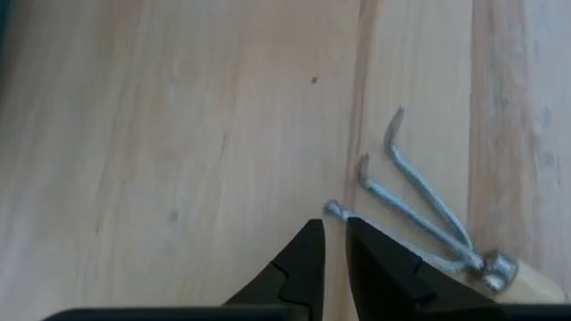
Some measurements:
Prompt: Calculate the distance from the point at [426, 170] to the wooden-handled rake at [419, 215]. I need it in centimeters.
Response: About 1.8 cm.

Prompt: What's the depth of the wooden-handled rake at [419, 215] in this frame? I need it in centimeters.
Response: About 12.3 cm.

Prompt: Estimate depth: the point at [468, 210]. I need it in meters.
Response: About 0.123 m.

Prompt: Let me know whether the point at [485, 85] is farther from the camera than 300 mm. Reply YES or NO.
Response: NO.

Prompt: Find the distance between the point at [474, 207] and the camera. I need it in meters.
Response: About 0.124 m.

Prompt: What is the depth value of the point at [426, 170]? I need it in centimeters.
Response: About 12.7 cm.

